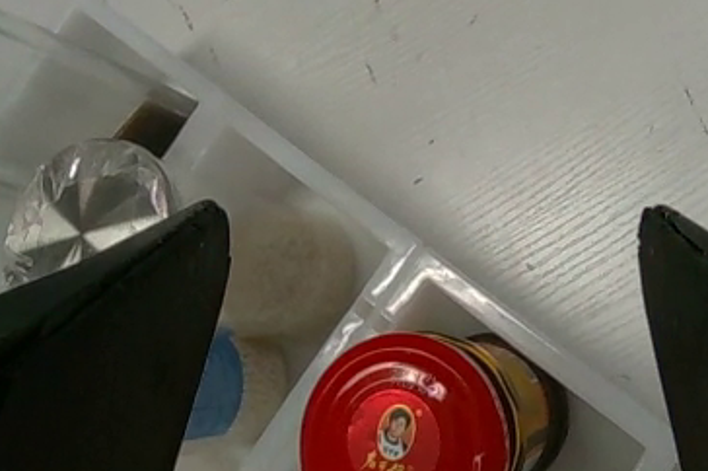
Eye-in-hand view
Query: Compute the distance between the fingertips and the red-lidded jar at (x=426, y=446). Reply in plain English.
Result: 4.0 inches, roughly.
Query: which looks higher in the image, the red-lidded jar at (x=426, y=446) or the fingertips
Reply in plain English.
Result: In the image, the fingertips appear higher than the red-lidded jar at (x=426, y=446).
